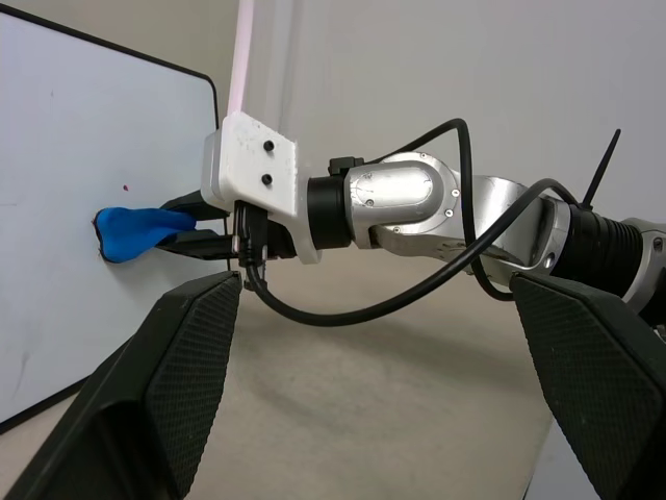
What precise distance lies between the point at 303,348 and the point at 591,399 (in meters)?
0.30

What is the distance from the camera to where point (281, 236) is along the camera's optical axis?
0.26 metres

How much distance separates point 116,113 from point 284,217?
13.5 cm

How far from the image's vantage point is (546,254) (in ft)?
0.78

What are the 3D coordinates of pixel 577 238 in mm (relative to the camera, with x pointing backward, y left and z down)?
(-235, -141, -8)

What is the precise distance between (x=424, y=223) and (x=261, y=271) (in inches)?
3.82

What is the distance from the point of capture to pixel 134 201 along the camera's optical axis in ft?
0.90

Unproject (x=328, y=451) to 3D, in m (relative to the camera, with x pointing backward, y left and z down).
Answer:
(-0.253, 0.003, 0.124)

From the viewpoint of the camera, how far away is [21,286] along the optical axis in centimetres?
21.9

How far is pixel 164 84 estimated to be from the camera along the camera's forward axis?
293 mm

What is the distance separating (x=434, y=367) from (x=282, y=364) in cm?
13.4

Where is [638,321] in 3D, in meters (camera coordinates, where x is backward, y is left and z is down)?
(-0.072, -0.054, 0.012)

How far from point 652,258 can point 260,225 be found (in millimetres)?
226

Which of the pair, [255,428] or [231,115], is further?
[255,428]

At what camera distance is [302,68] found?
86.5 centimetres

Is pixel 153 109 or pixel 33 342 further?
pixel 153 109

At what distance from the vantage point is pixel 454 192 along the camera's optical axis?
9.31 inches

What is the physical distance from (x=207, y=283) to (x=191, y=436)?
0.03 metres

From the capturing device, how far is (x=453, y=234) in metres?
0.24

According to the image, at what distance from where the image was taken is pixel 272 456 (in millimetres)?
242
